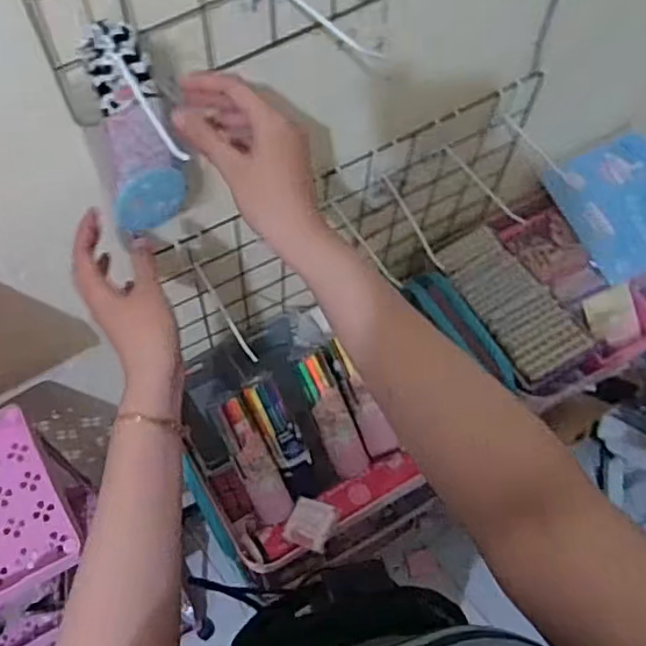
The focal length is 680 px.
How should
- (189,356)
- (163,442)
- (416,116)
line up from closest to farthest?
(163,442), (416,116), (189,356)

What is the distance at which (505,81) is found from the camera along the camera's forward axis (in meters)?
0.808

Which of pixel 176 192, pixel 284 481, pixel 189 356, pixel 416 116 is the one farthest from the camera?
pixel 189 356

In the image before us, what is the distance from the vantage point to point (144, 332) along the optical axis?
19.18 inches

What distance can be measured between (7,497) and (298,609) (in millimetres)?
353

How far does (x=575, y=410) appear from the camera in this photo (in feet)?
4.945

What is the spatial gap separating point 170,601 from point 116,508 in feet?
0.239

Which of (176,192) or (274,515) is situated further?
(274,515)

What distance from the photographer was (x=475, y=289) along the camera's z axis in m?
0.981

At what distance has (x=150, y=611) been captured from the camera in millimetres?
425

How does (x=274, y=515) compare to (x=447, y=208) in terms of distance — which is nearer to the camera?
(x=274, y=515)

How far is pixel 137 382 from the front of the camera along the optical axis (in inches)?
18.66

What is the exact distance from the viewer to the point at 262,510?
0.851 meters

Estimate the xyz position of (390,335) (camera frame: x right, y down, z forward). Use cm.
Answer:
(4.2, 1.0, 44.5)

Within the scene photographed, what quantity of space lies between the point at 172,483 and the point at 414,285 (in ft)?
1.902

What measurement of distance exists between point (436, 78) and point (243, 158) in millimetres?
354

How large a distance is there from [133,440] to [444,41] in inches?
19.55

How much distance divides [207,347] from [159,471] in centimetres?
49.2

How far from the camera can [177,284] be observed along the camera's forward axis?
78.1 centimetres

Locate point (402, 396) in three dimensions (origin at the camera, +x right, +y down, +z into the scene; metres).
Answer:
(0.049, 0.049, 0.440)

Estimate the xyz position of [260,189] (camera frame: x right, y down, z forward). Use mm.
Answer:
(-43, -86, 459)

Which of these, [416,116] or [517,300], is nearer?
[416,116]

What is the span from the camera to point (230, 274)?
0.812 m
